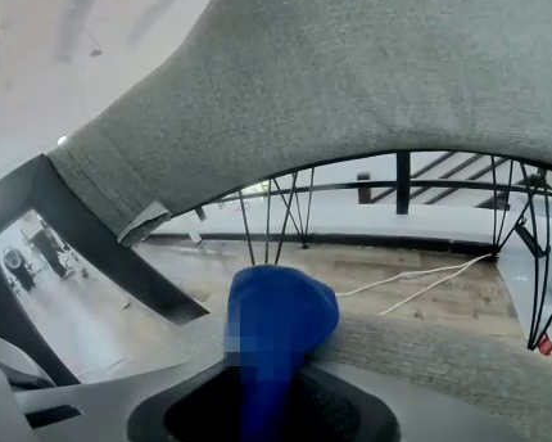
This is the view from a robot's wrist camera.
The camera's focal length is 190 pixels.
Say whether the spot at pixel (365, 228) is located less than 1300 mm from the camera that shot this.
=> Yes.
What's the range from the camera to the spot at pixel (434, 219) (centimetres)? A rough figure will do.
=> 76
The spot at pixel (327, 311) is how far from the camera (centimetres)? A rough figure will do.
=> 11
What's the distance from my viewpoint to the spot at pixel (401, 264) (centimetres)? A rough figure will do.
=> 71
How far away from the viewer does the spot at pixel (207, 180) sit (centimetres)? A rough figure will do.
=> 17
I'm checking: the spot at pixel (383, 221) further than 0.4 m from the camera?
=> Yes.
